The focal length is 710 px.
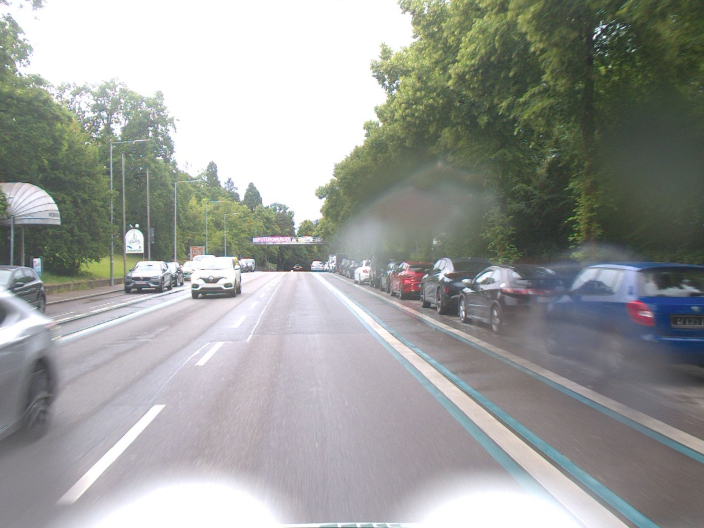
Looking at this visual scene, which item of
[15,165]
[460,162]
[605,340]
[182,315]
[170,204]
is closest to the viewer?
[605,340]

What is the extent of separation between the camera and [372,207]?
5701 centimetres

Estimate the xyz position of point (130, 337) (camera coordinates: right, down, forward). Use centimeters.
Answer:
(-457, 146, 1462)

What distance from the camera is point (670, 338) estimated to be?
29.4 feet

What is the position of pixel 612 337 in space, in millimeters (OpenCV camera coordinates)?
(3586, 965, 9871)

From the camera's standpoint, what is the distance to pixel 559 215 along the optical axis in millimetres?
37267

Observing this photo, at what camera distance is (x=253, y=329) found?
1592 centimetres

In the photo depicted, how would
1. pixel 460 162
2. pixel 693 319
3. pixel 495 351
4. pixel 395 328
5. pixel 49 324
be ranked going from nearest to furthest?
pixel 49 324, pixel 693 319, pixel 495 351, pixel 395 328, pixel 460 162

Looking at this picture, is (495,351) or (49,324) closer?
(49,324)

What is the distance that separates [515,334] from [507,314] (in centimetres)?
43

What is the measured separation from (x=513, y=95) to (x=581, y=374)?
451 inches

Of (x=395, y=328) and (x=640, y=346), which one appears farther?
(x=395, y=328)

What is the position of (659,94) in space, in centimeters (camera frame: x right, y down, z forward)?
(801, -421, 1864)

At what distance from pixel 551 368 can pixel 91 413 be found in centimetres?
623

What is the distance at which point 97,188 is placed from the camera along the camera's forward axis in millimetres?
38128

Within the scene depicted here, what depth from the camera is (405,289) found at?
27.5 metres

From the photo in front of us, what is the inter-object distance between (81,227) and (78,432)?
1364 inches

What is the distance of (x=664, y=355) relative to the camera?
29.6 ft

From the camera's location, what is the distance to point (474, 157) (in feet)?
89.5

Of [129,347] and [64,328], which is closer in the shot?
[64,328]

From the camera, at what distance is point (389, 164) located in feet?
130

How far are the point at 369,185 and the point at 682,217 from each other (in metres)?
27.3

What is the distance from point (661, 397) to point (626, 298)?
64.2 inches
